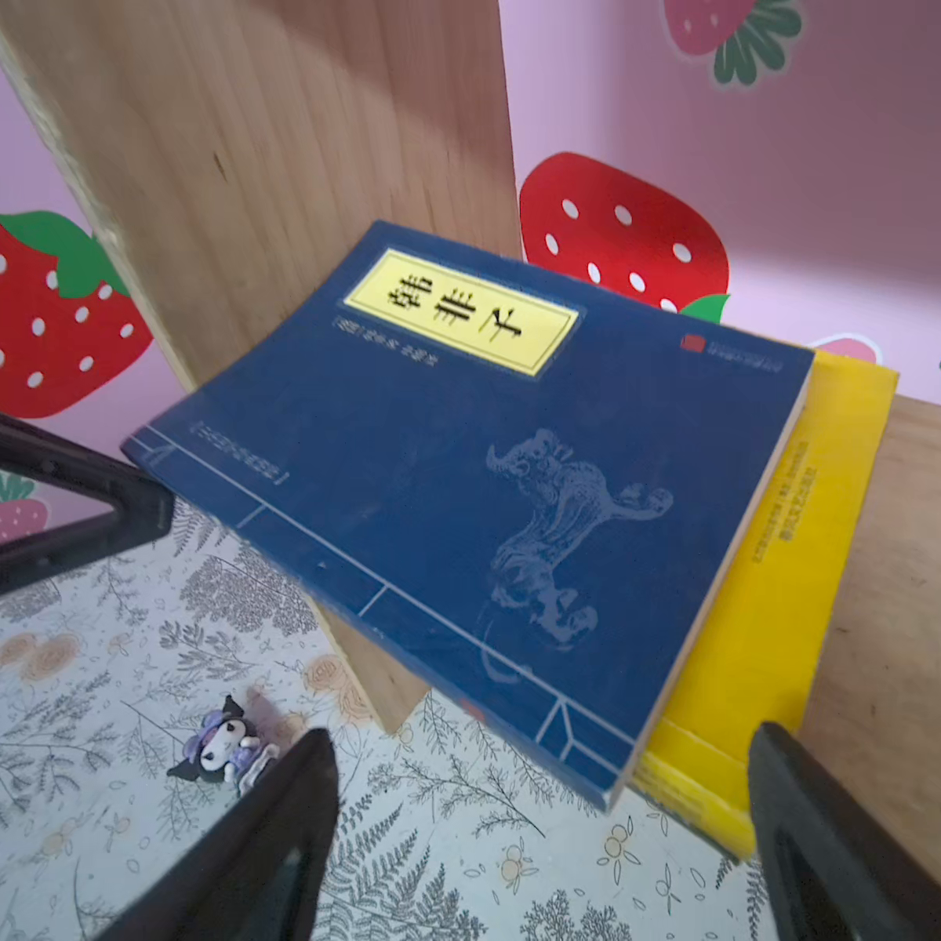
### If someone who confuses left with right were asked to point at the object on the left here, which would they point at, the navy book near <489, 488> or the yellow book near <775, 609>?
The yellow book

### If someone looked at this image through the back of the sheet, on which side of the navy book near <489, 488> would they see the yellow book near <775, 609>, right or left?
Left

